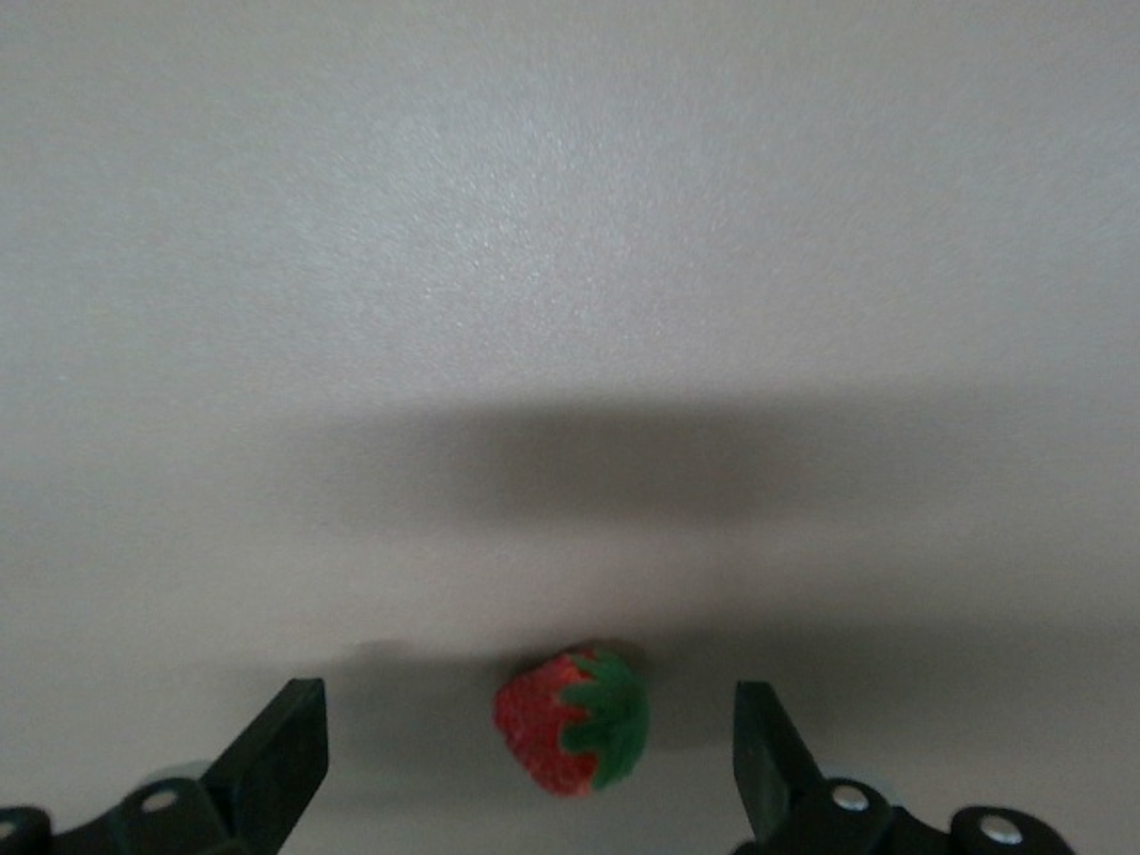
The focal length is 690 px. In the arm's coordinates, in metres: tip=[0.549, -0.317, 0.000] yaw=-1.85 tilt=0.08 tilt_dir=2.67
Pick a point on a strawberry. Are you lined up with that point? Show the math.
Strawberry: at (572, 716)
Going straight down, the gripper lands at: (532, 696)
Offset right in the picture ≈ 0.011 m
Offset up in the picture ≈ 0.003 m
Picture right, in the arm's axes = (cos(yaw), sin(yaw)) = (cos(-1.85), sin(-1.85)) = (-0.276, -0.961)
Picture up, in the arm's axes = (-sin(yaw), cos(yaw)) = (0.961, -0.276)
Move = offset right × picture right + offset up × picture up = 0.011 × (-0.276, -0.961) + 0.003 × (0.961, -0.276) = (0.000, -0.011) m
Goal = tip + move = (0.549, -0.317) + (0.000, -0.011) = (0.549, -0.328) m
Length of the move = √(0.000² + (-0.011)²) = 0.011 m
Lined up (within 0.02 m)? 0.011 < 0.02, so yes
